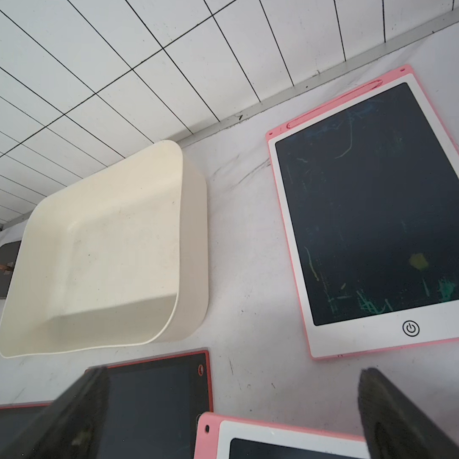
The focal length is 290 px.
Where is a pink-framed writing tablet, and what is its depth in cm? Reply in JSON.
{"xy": [409, 269], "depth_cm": 27.1}
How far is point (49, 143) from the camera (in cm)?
52.8
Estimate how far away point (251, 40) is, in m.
0.378
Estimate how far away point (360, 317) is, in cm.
27.8
